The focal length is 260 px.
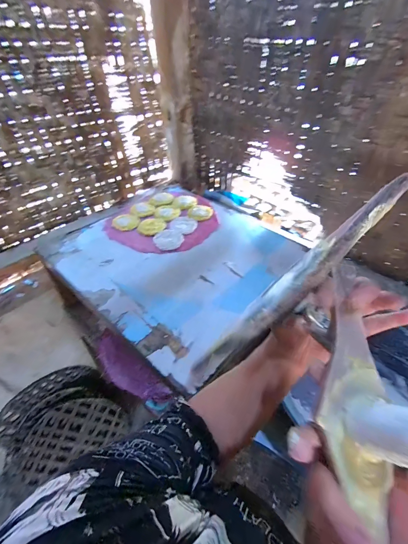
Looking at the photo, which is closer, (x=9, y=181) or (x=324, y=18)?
(x=324, y=18)

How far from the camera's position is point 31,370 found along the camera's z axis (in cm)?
101.7

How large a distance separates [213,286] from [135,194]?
28.05 inches

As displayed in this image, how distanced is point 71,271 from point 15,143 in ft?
1.543

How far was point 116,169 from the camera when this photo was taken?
40.82 inches

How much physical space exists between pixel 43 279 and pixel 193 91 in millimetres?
880

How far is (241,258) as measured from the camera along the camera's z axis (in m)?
0.709

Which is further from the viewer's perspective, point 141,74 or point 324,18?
point 141,74

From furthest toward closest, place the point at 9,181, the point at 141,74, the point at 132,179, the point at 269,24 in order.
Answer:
the point at 132,179, the point at 141,74, the point at 9,181, the point at 269,24

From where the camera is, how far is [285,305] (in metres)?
0.224

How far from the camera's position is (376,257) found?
830mm

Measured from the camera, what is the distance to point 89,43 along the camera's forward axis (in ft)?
2.593

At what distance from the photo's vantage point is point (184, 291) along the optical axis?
0.613 meters

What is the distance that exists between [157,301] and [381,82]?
72.9 centimetres

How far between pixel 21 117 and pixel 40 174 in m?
0.169

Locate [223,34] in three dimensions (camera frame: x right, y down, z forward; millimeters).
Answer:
(63, -743, 813)

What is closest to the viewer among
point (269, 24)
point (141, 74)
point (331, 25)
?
point (331, 25)

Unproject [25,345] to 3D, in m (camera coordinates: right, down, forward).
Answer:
(-0.654, 0.271, 0.956)

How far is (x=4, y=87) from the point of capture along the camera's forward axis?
2.314ft

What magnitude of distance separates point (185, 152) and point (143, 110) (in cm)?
22.6

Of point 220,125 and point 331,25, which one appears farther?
point 220,125

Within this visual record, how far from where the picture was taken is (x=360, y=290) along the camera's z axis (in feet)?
0.750

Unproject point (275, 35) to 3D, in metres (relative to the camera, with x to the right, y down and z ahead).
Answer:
(0.195, -0.646, 0.710)
